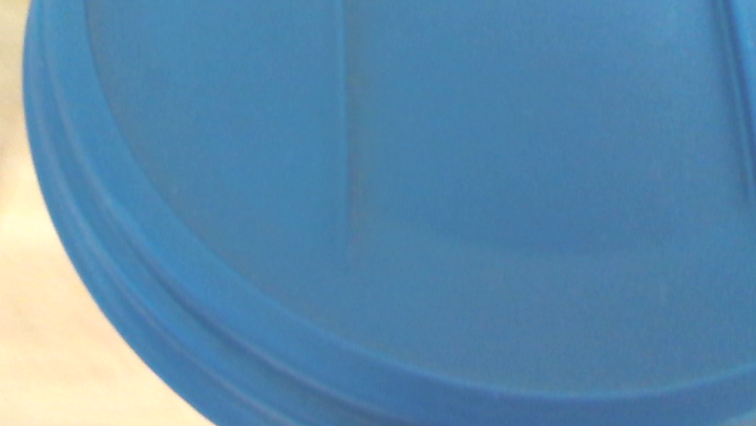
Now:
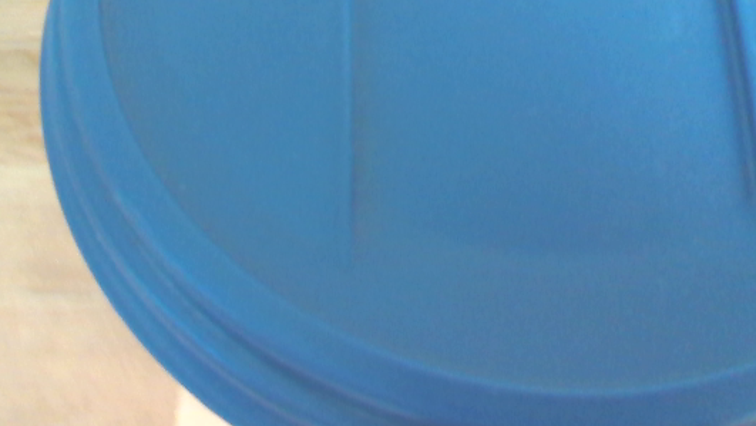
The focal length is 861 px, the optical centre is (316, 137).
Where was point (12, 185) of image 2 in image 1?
out of view
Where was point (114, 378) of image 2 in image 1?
out of view
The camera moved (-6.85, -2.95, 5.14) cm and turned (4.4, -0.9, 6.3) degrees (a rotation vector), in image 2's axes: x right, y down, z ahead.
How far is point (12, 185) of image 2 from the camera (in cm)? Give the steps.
In image 1: out of view, so can't triangulate
Depth ≈ 37.3 cm
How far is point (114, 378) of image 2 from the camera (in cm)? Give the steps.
In image 1: out of view, so can't triangulate
Depth ≈ 34.2 cm
